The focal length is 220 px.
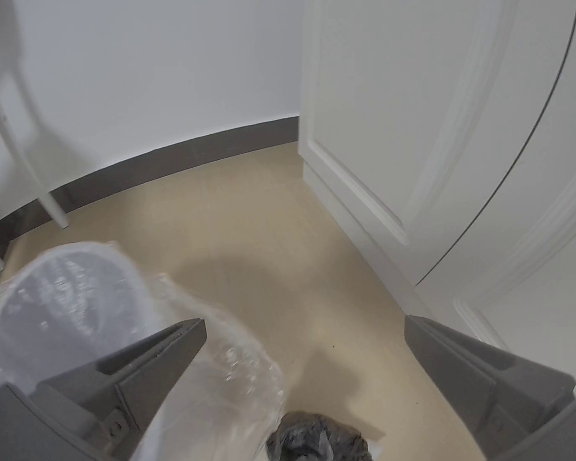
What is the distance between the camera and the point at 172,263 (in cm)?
42.7

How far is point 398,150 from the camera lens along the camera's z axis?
23.3cm

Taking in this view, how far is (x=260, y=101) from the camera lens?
22.70 inches

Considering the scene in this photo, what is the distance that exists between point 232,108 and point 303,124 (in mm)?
255

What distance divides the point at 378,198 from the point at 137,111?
60.9 centimetres

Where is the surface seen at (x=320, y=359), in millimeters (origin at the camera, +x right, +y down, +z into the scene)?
(49, 206, 316)

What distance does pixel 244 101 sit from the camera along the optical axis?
0.56 meters

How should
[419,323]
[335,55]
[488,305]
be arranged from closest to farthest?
[419,323] → [488,305] → [335,55]

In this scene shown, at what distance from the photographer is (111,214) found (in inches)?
20.33

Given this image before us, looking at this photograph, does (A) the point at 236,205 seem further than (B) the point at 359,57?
Yes

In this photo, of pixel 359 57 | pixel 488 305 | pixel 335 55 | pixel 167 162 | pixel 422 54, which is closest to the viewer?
pixel 422 54

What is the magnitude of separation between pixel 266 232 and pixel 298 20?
576 millimetres

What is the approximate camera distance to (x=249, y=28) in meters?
0.41

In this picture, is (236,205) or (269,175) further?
(269,175)

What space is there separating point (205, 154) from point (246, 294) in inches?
17.97

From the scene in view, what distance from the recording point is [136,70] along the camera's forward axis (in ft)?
1.24

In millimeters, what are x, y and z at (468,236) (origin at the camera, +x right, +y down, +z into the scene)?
(183, 9, 178)

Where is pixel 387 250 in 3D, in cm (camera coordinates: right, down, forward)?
(15.6, 3.4, 32.2)

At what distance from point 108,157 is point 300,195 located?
558mm

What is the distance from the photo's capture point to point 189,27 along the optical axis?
1.173 ft

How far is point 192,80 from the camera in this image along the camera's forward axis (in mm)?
456

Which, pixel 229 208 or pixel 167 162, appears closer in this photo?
pixel 229 208

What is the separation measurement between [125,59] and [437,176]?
0.66m
